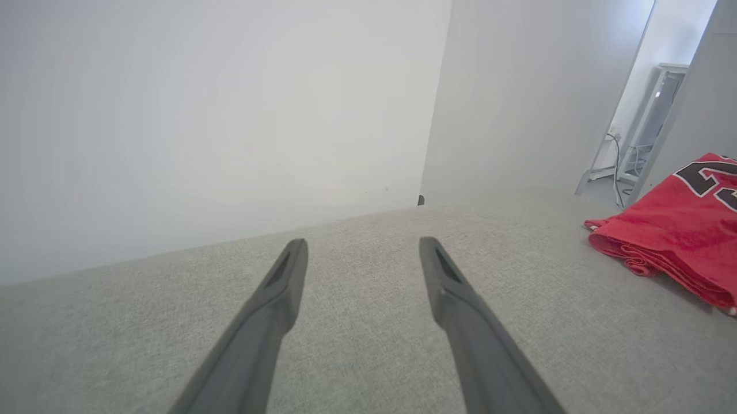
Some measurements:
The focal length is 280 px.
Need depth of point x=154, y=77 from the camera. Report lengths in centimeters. 36.2cm
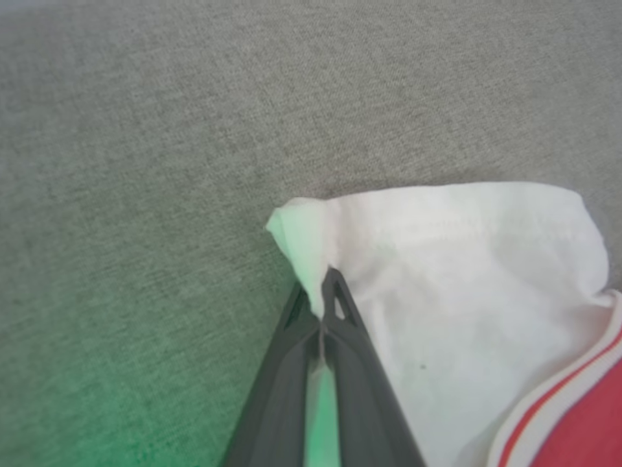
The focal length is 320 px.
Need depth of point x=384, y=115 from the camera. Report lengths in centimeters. 10.2cm
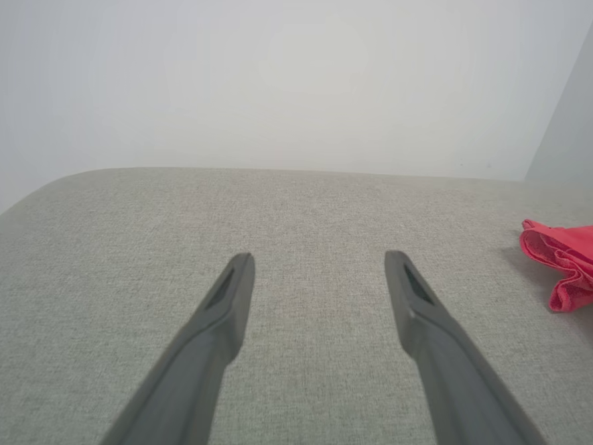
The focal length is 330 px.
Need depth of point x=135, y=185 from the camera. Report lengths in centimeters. 43.2cm
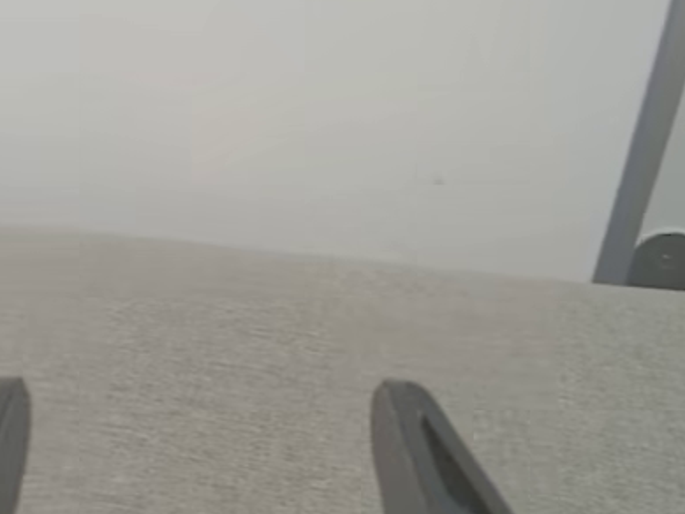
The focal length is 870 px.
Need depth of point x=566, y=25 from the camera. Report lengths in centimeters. 50.7cm
